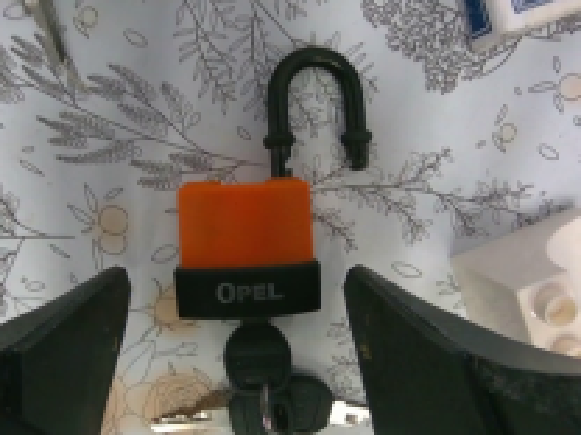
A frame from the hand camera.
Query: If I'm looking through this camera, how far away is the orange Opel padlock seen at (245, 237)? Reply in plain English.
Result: The camera sees the orange Opel padlock seen at (245, 237) at a depth of 13.5 cm.
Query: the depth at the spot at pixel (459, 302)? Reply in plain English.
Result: From where the picture was taken, the spot at pixel (459, 302) is about 16.6 cm away.
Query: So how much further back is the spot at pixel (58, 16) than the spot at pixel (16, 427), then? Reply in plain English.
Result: From the camera, the spot at pixel (58, 16) is more distant than the spot at pixel (16, 427) by 6.6 cm.
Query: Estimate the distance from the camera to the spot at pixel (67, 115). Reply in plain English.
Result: The camera depth at the spot at pixel (67, 115) is 14.0 cm.
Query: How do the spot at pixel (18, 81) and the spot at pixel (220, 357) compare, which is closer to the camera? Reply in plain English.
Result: Comparing how far the spot at pixel (18, 81) and the spot at pixel (220, 357) are from the camera, the nearer is the spot at pixel (18, 81).
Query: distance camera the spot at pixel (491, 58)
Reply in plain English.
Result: Seen from the camera, the spot at pixel (491, 58) lies at a depth of 15.5 cm.
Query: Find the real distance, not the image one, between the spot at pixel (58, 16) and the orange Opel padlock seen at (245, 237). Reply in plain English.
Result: Measured in 3D, the distance from the spot at pixel (58, 16) to the orange Opel padlock seen at (245, 237) is 9.5 cm.
